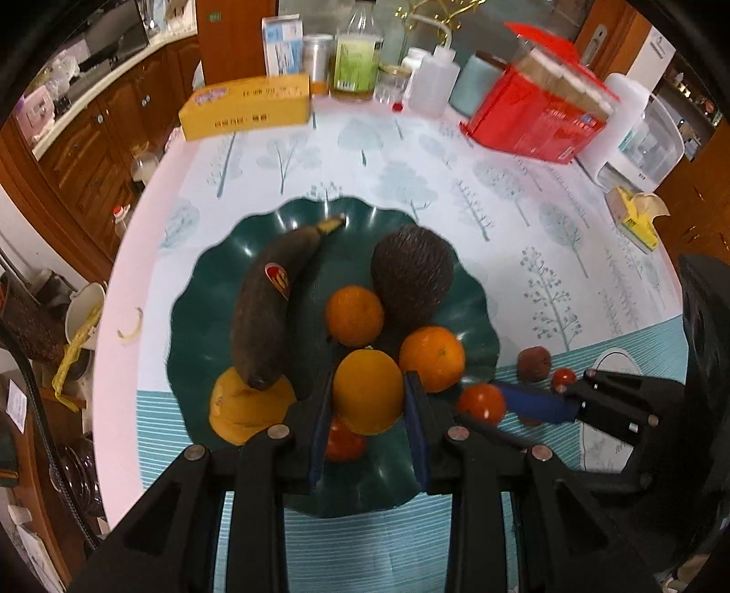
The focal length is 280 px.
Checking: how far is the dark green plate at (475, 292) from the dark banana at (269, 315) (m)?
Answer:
0.156 metres
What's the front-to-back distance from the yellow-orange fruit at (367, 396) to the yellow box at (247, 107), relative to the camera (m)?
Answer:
0.169 metres
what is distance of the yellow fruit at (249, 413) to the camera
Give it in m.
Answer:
0.129 metres
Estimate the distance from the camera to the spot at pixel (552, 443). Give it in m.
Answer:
0.195 metres
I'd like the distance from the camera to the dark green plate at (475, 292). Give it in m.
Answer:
0.213 metres
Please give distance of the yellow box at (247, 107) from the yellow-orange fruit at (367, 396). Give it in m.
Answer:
0.370 metres
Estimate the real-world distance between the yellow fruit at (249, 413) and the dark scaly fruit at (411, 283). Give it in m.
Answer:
0.122 metres
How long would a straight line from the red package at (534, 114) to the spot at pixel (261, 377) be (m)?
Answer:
0.454 metres
